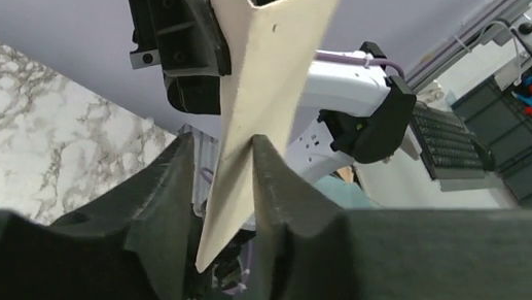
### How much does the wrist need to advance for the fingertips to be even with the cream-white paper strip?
1.2 centimeters

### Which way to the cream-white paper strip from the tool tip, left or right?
right

